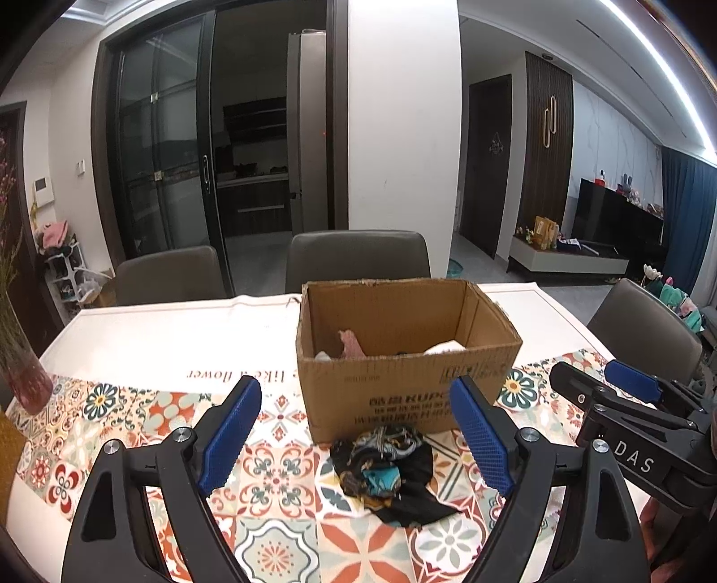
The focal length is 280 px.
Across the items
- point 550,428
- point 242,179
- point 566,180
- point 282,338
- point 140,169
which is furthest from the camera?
point 242,179

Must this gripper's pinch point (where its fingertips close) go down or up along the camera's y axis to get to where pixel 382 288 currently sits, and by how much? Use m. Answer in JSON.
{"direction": "up", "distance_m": 0.057}

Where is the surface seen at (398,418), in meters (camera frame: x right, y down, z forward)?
(0.049, 0.128, 0.291)

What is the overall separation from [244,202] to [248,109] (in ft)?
3.982

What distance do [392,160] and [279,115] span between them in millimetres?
2368

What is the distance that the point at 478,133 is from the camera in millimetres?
2670

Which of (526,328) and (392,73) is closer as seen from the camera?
(526,328)

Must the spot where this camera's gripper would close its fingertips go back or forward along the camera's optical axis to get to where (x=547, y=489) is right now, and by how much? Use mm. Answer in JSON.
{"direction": "back", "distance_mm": 84}

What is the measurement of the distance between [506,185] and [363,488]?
299.3 cm

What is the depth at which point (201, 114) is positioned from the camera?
1029 millimetres

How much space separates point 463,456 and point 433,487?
0.195ft

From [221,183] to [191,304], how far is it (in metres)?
2.933

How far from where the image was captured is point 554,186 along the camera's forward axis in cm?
203.3

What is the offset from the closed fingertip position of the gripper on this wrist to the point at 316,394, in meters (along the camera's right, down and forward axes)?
(-0.037, 0.052, 0.125)

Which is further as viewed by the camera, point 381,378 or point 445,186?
point 445,186

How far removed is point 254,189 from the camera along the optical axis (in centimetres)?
295.8

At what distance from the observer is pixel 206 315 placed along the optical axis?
56.3 centimetres

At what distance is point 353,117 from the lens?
1097mm

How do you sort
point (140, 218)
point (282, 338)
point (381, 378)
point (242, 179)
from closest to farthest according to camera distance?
1. point (381, 378)
2. point (282, 338)
3. point (140, 218)
4. point (242, 179)

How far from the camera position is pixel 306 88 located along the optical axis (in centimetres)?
114.5

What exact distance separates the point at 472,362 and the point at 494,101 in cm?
329.8

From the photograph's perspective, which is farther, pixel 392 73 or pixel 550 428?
pixel 392 73

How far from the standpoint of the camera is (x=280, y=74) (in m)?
2.320

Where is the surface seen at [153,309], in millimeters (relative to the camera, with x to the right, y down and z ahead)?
(-527, 12, 581)

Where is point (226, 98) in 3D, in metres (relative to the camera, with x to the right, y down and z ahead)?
(-1.565, -2.505, 2.378)

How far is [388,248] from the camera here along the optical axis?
0.699 m

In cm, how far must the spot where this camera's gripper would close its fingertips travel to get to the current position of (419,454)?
19.1
